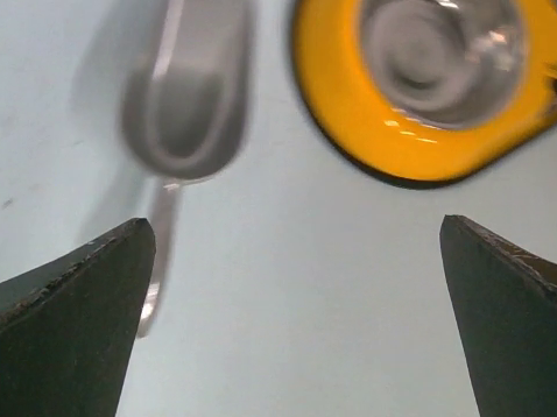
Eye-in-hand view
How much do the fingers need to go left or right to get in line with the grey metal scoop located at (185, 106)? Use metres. I'd say 0.079 metres left.
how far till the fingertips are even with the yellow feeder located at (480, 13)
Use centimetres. Approximately 26.6 centimetres.
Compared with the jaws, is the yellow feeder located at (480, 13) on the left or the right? I'd say right.
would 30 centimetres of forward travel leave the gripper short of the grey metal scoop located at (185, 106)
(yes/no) No.
